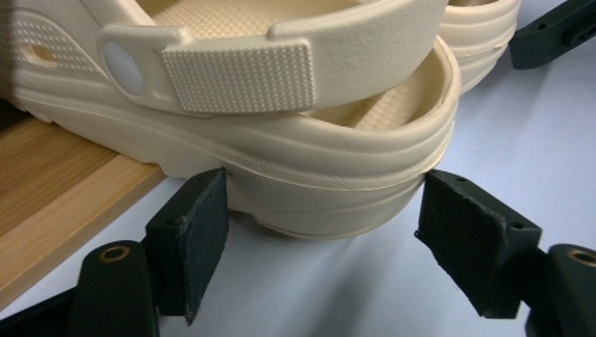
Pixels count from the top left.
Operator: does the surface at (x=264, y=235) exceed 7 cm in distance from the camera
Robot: yep
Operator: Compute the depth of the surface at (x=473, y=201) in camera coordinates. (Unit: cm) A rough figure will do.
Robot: 7
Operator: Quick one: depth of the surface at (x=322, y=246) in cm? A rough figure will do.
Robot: 13
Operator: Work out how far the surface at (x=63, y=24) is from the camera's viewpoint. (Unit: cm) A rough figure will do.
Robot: 9
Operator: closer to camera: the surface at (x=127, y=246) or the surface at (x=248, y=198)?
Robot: surface at (x=127, y=246)
